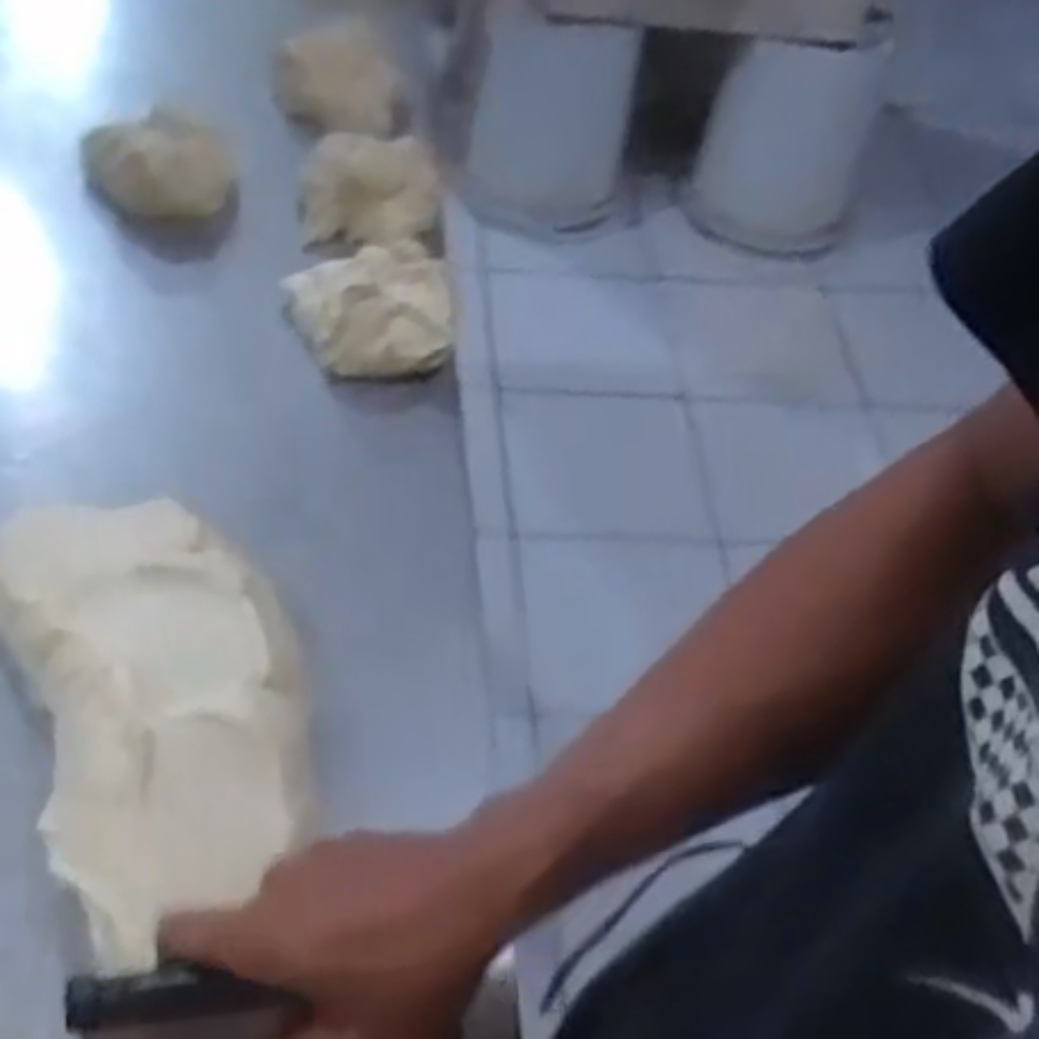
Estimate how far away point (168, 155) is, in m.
0.95
